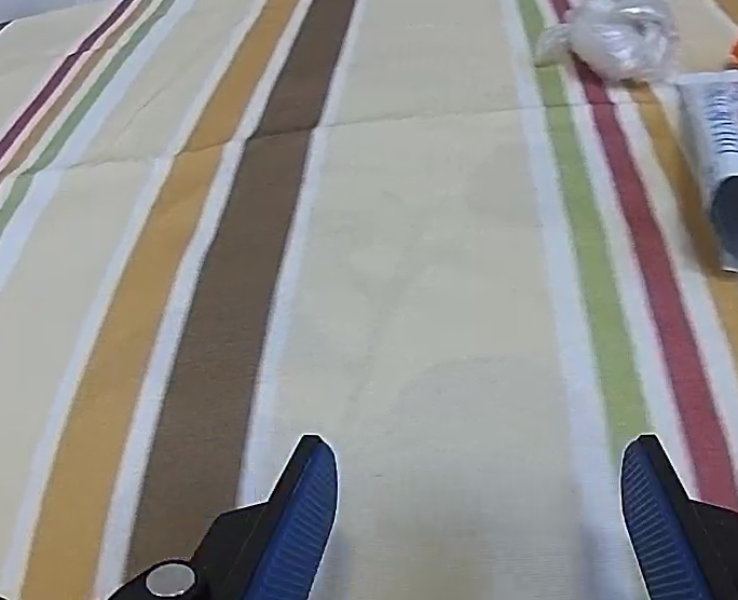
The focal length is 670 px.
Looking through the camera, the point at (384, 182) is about 244 mm away.
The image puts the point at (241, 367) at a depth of 194 mm.
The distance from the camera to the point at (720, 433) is 154 mm.
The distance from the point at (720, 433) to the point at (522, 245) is 88 mm.
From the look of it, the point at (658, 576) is 89 mm from the camera.
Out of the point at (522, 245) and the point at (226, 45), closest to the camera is the point at (522, 245).
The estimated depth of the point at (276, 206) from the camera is 243 mm.
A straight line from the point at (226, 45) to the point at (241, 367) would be 232 mm long.
